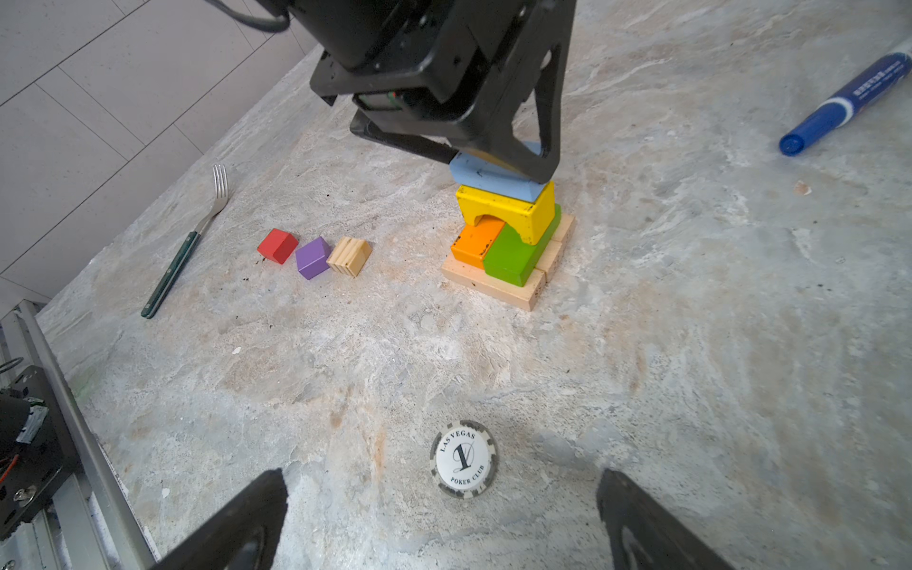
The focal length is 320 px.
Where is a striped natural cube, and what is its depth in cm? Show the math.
Location: (349, 257)
Edges: (339, 272), (360, 239)
Span in the image = √((360 − 339)² + (272 − 239)²) = 39 px
Physical span ≈ 3.4 cm
Depth = focal length × physical span / span in the image = 320 × 3.4 / 39 = 27.9 cm
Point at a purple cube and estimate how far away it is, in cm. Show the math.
Location: (314, 258)
Edges: (297, 268), (331, 248)
Span in the image = √((331 − 297)² + (268 − 248)²) = 39 px
Physical span ≈ 3.6 cm
Depth = focal length × physical span / span in the image = 320 × 3.6 / 39 = 29.5 cm
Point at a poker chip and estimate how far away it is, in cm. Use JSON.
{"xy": [463, 459], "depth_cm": 18.8}
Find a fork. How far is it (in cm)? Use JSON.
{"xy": [188, 243], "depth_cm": 40.9}
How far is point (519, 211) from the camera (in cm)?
19.4
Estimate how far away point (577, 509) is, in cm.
16.2
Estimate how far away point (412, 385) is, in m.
0.23
